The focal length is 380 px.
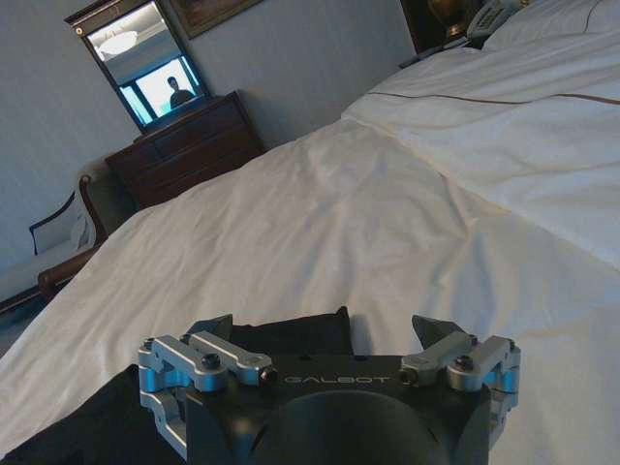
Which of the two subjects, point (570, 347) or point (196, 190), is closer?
point (570, 347)

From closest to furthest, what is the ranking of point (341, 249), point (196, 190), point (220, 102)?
point (341, 249) < point (196, 190) < point (220, 102)

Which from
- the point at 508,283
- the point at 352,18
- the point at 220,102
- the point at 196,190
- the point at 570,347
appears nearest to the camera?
the point at 570,347

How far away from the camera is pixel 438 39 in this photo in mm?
3129

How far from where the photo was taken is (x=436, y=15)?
7.030ft

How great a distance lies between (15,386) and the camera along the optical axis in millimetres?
711

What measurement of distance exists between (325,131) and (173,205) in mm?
647

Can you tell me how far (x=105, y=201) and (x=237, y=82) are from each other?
150.1 centimetres

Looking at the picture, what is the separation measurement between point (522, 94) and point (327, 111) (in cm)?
303.0

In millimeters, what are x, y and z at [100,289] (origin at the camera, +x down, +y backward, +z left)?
(145, -1018, 555)

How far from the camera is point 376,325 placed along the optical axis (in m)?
0.453

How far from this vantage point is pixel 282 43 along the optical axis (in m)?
3.234

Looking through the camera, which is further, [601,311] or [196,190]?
[196,190]

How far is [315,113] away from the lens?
11.447ft

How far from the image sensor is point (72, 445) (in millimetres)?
480

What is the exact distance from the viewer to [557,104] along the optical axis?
50.7 cm

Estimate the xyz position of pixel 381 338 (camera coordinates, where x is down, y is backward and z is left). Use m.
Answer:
(0.118, -0.432, -0.086)

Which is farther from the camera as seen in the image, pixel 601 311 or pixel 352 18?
pixel 352 18

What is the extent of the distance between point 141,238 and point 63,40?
2740mm

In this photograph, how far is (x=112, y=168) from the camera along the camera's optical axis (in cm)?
299.8

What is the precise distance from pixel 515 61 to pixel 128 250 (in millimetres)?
1206

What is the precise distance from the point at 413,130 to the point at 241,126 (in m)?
2.298

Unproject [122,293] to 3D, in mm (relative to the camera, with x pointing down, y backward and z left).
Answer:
(136, -890, 432)
